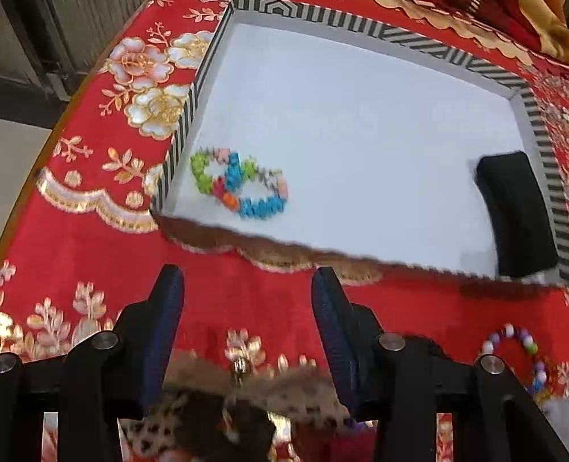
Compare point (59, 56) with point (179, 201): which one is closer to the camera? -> point (179, 201)
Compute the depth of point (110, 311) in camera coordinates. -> approximately 0.200 metres
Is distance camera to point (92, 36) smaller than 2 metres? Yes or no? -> yes
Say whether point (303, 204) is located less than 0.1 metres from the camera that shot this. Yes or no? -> no
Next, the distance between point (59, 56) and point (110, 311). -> approximately 1.224 metres
